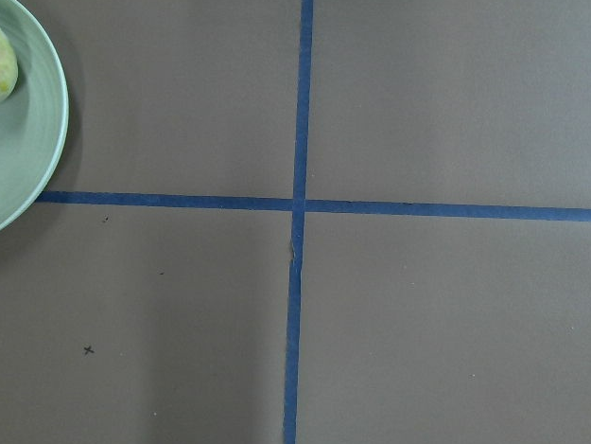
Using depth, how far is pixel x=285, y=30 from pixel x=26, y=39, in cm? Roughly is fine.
approx. 21 centimetres
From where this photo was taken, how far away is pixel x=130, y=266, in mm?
approx. 362 millimetres
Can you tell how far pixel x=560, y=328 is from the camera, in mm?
approx. 350 millimetres
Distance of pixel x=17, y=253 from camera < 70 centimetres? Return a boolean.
true
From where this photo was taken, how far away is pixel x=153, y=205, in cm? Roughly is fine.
approx. 36 centimetres
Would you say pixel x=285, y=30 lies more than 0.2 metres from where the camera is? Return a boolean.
true
